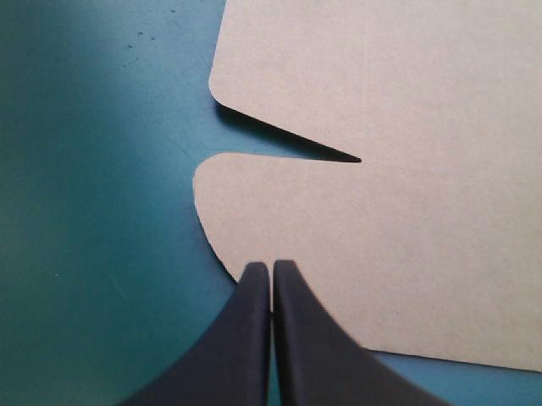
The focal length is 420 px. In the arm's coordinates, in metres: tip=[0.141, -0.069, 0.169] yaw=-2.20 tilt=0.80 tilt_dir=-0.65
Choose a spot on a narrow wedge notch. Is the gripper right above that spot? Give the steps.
Narrow wedge notch: at (296, 140)
Going straight down, the gripper lands at: (269, 329)
Offset right in the picture: about 0.019 m
Offset up in the picture: about 0.108 m
Picture right, in the arm's axes = (cos(yaw), sin(yaw)) = (cos(-2.20), sin(-2.20)) = (-0.589, -0.808)
Picture up, in the arm's axes = (-sin(yaw), cos(yaw)) = (0.808, -0.589)
Move = offset right * picture right + offset up * picture up = 0.019 * (-0.589, -0.808) + 0.108 * (0.808, -0.589) = (0.076, -0.079) m
Goal = tip + move = (0.141, -0.069) + (0.076, -0.079) = (0.217, -0.148) m
Length of the move = sqrt(0.076^2 + (-0.079)^2) = 0.110 m
Lined up (within 0.02 m)? 0.110 >= 0.02, so no
